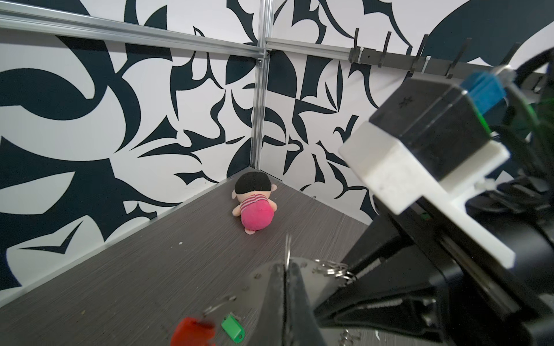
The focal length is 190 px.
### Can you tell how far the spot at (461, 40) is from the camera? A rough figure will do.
approximately 0.44 m

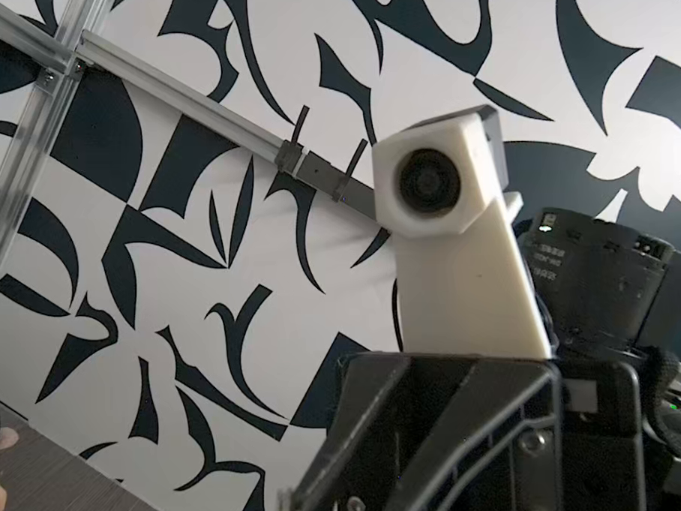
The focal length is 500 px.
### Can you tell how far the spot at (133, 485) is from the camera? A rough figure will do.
approximately 0.66 m

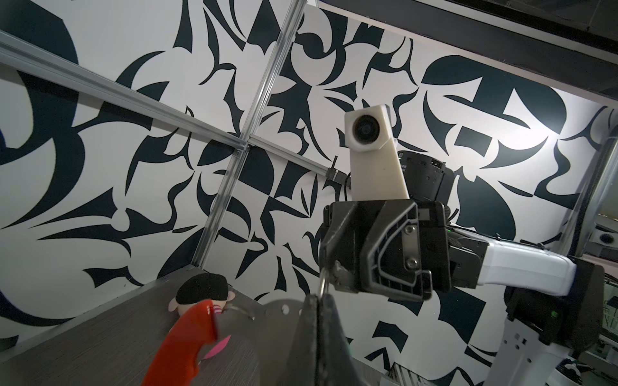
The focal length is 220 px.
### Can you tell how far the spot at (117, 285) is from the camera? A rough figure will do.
approximately 0.50 m

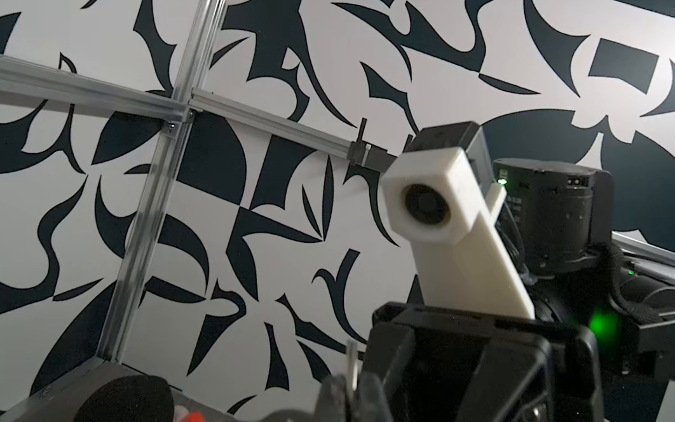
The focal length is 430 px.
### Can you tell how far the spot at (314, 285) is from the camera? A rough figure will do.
approximately 0.76 m

